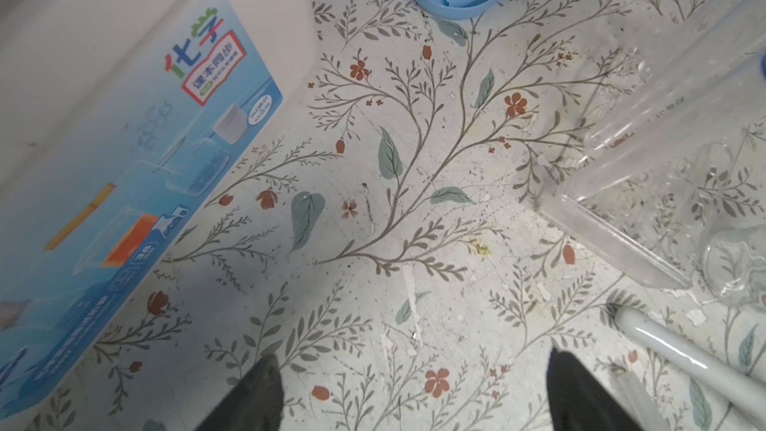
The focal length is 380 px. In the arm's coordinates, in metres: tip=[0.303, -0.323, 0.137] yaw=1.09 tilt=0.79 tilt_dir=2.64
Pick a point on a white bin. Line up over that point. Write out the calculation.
White bin: pixel (97, 33)
Going straight down, the gripper lands at: (405, 332)
Gap right in the picture: about -0.087 m
Gap up in the picture: about 0.082 m
Picture right, in the arm's axes = (cos(yaw), sin(yaw)) = (cos(1.09), sin(1.09)) = (0.462, 0.887)
Picture up, in the arm's axes = (-sin(yaw), cos(yaw)) = (-0.887, 0.462)
Move = gap right * picture right + gap up * picture up = -0.087 * (0.462, 0.887) + 0.082 * (-0.887, 0.462) = (-0.113, -0.039) m
Target = tip + move = (0.303, -0.323) + (-0.113, -0.039) = (0.190, -0.362) m
Distance to move = sqrt((-0.113)^2 + (-0.039)^2) = 0.120 m
Lined up before moving (within 0.02 m)? 0.120 >= 0.02, so no
